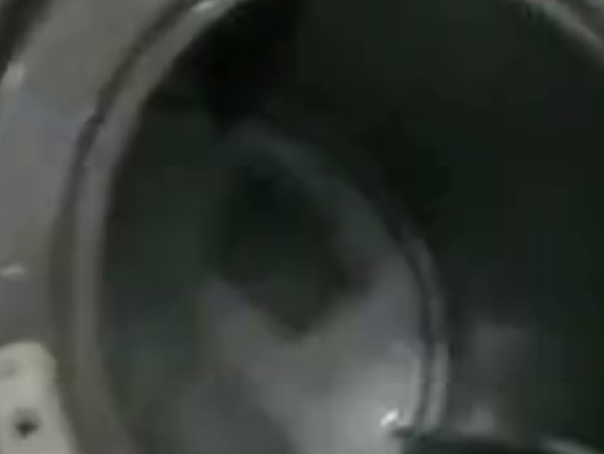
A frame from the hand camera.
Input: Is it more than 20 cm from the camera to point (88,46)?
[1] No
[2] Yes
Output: 2
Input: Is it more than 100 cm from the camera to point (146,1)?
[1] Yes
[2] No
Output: 2
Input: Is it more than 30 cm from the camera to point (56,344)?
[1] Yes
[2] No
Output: 1
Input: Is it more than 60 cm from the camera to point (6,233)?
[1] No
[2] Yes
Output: 1
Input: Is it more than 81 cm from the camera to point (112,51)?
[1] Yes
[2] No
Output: 2
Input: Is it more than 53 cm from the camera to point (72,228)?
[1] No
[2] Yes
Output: 1
